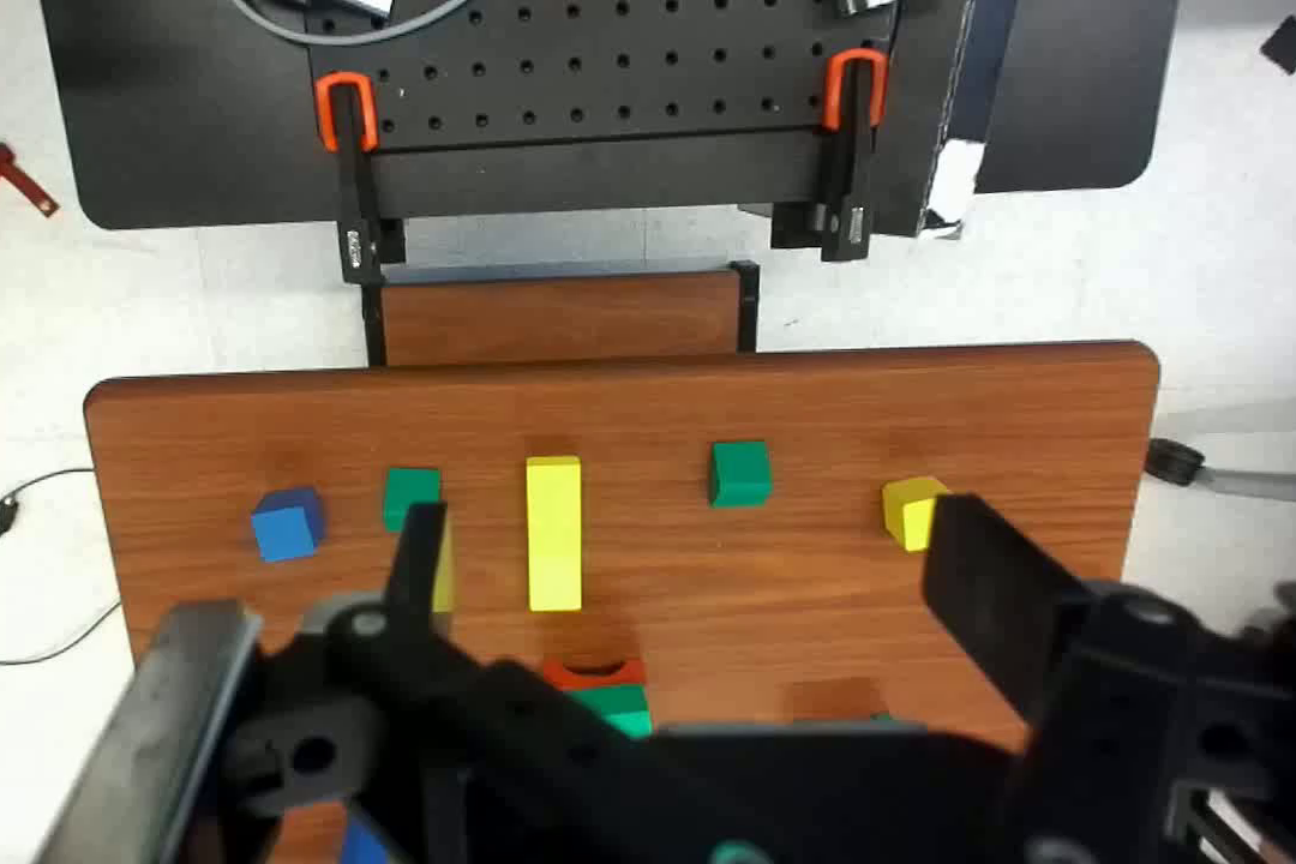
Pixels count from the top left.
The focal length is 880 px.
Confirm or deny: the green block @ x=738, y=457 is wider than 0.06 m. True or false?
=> false
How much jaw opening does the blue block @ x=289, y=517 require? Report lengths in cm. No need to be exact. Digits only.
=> 4
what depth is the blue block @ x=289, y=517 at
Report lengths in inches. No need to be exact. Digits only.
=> 19
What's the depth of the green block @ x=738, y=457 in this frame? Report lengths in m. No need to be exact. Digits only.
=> 0.49
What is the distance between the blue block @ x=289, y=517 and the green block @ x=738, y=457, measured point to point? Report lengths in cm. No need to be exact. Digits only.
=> 25
